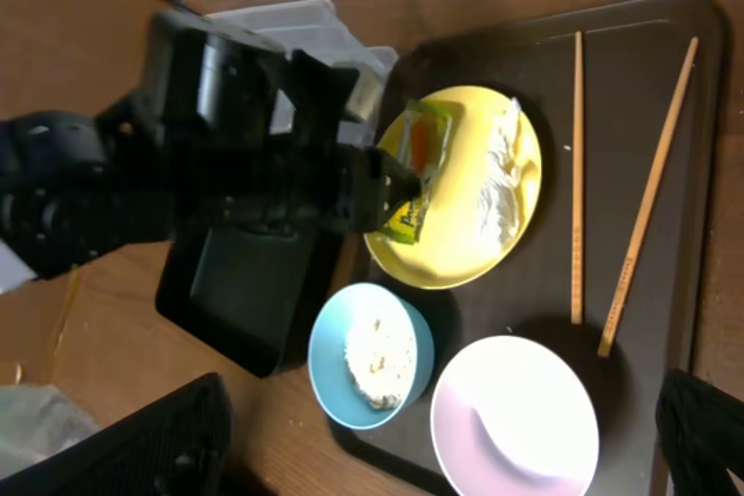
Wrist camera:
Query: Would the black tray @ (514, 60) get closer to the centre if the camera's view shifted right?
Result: Yes
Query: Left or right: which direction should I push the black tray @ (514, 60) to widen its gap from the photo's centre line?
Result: Right
